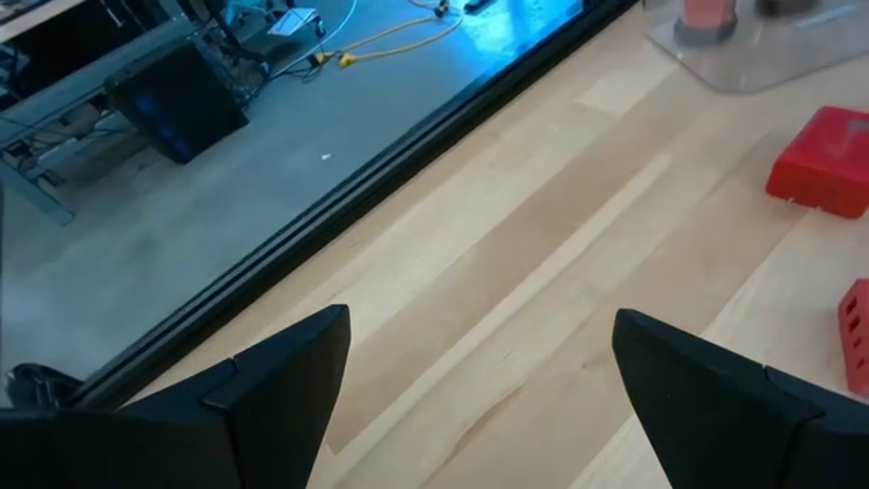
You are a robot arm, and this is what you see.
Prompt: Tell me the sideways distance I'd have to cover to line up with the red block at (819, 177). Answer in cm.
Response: Should be 19.5 centimeters to the right.

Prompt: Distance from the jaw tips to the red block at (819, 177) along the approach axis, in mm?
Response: Roughly 139 millimeters ahead of the tips.

